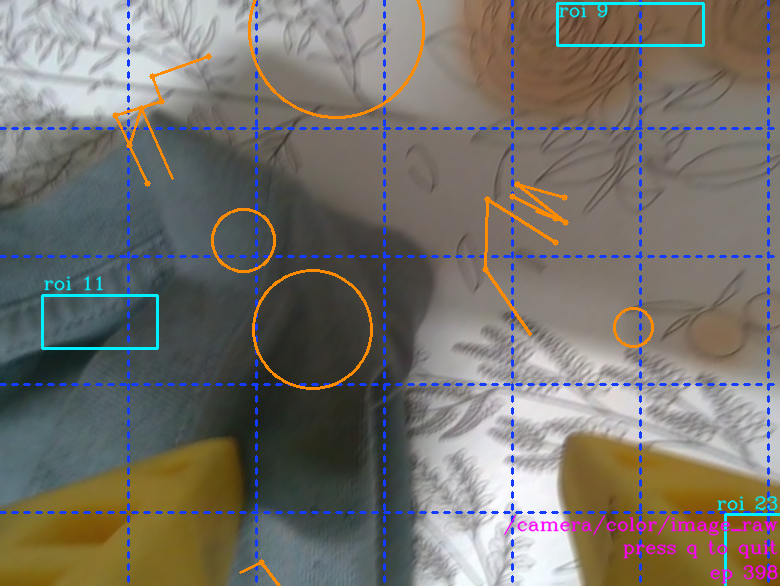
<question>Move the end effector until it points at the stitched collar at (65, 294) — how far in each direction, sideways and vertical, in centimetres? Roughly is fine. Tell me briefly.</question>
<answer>Go 8cm to the left and 1cm up.</answer>
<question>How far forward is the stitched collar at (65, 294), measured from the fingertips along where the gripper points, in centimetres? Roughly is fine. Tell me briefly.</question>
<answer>4cm forward.</answer>
